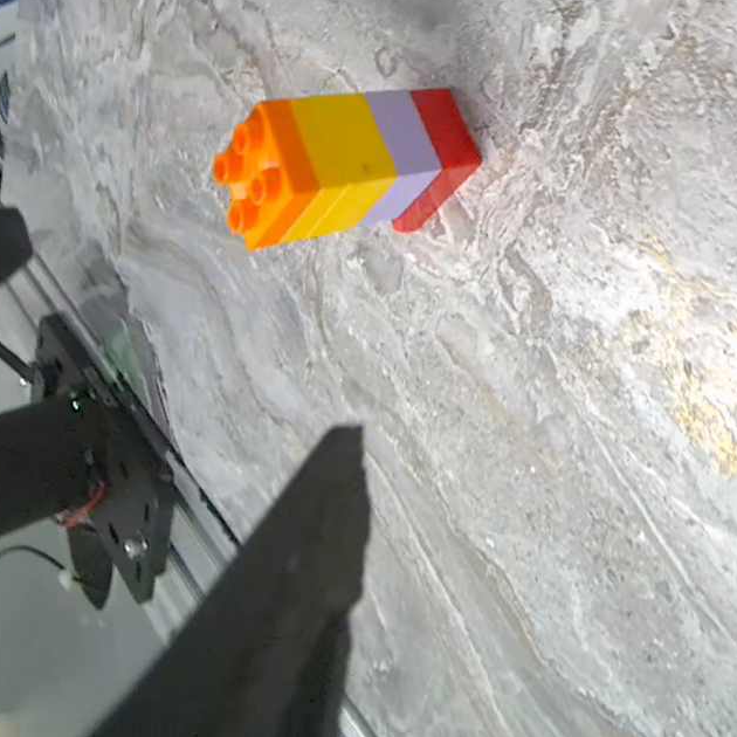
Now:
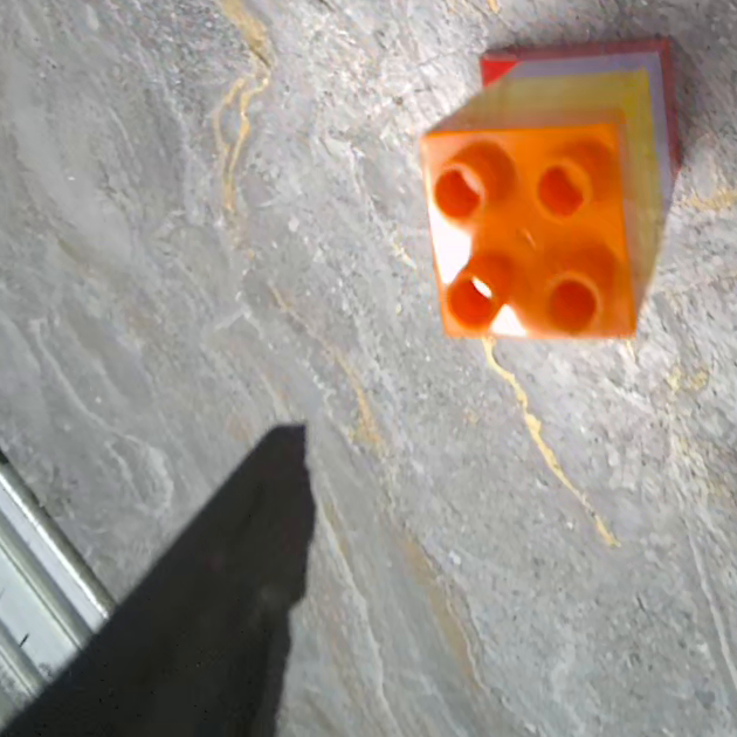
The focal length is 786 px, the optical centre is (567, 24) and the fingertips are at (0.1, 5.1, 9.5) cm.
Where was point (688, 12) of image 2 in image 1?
[451, 65]
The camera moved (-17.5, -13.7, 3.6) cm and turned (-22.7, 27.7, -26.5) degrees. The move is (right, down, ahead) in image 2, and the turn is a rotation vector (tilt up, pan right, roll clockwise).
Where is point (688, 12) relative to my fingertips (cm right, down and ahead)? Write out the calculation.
Match in image 1: (451, 65)
Lens distortion: small
With the camera's turn undone = (451, 65) rotated by (22.7, -27.7, 26.5) degrees = (52, -467)
Disparity in x = 52 - 688 = -636 px
Pixels from centre = 52 - 567 = -515 px
Depth = (focal length * move right - pixels from centre * move ahead) / disparity = (786 * (-17.5) - (-515) * 3.6) / (-636) = (-13755 - (-1854)) / (-636) = -11901 / (-636) = 18.7 cm
Right of the camera = (x - centre x) * depth / focal length = (688 - 567) * 18.7 / 786 = 2.9 cm
Down from the camera = (y - centre y) * depth / focal length = (12 - 24) * 18.7 / 786 = -0.3 cm
From the fingertips = (right, down, depth) - fingertips = (2.9, -0.3, 18.7) - (0.1, 5.1, 9.5) = (2.8, -5.4, 9.2) cm
Would closing now pinch that exact spot? no
